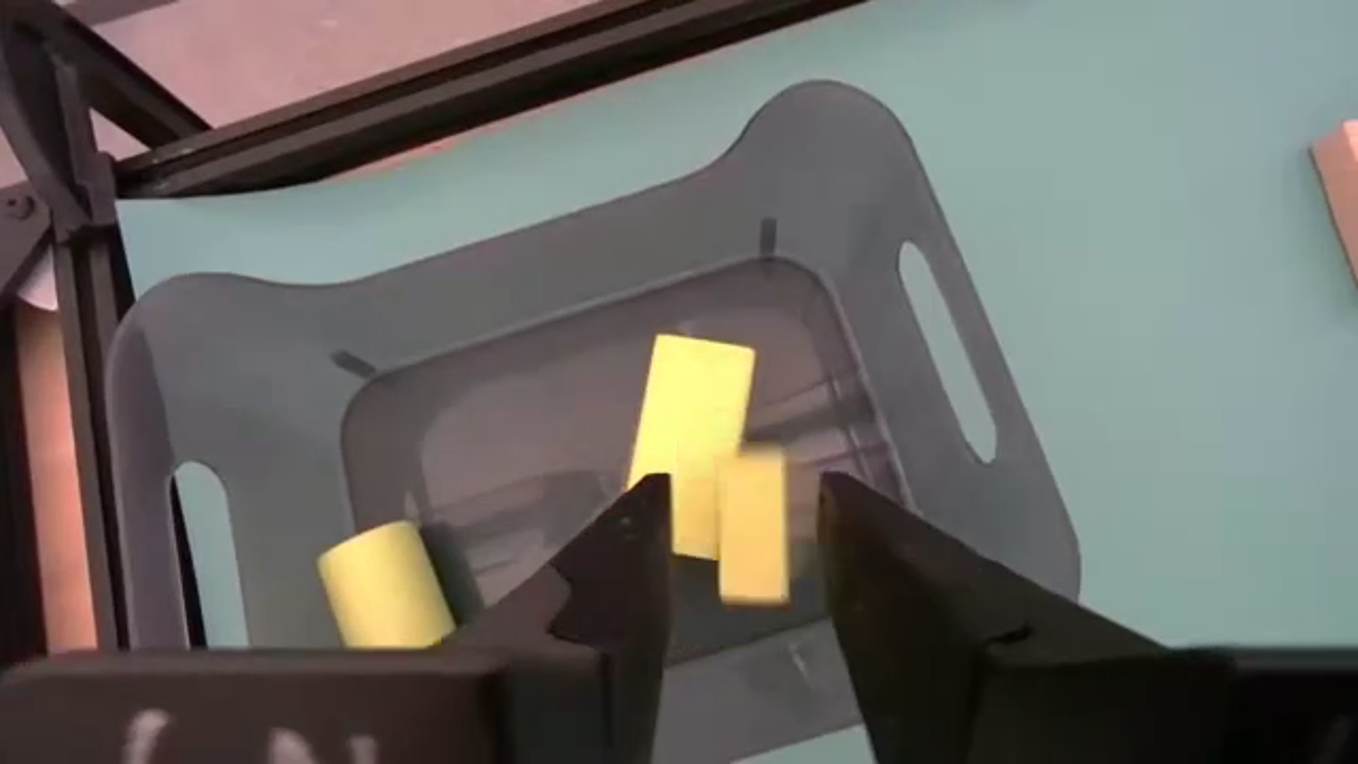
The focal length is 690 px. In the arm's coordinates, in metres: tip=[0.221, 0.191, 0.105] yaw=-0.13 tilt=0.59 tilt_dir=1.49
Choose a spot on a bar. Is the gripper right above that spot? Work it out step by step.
Bar: pixel (692, 436)
Going straight down, the gripper lands at: (729, 533)
Gap right in the image ≈ -0.010 m
Gap up in the image ≈ 0.026 m
Image right, in the arm's axes = (cos(yaw), sin(yaw)) = (cos(-0.13), sin(-0.13)) = (0.992, -0.130)
Image up, in the arm's axes = (-sin(yaw), cos(yaw)) = (0.130, 0.992)
Move = gap right × image right + gap up × image up = -0.010 × (0.992, -0.130) + 0.026 × (0.130, 0.992) = (-0.007, 0.027) m
Goal = tip + move = (0.221, 0.191) + (-0.007, 0.027) = (0.214, 0.218) m
Distance to move = √((-0.007)² + 0.027²) = 0.028 m
Lined up (within 0.02 m)? 0.028 ≥ 0.02, so no
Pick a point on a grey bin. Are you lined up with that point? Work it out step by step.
Grey bin: pixel (934, 361)
Going straight down, the gripper lands at: (729, 533)
Gap right in the image ≈ 0.069 m
Gap up in the image ≈ 0.055 m
Image right, in the arm's axes = (cos(yaw), sin(yaw)) = (cos(-0.13), sin(-0.13)) = (0.992, -0.130)
Image up, in the arm's axes = (-sin(yaw), cos(yaw)) = (0.130, 0.992)
Move = gap right × image right + gap up × image up = 0.069 × (0.992, -0.130) + 0.055 × (0.130, 0.992) = (0.076, 0.046) m
Goal = tip + move = (0.221, 0.191) + (0.076, 0.046) = (0.297, 0.237) m
Distance to move = √(0.076² + 0.046²) = 0.089 m
Lined up (within 0.02 m)? 0.089 ≥ 0.02, so no
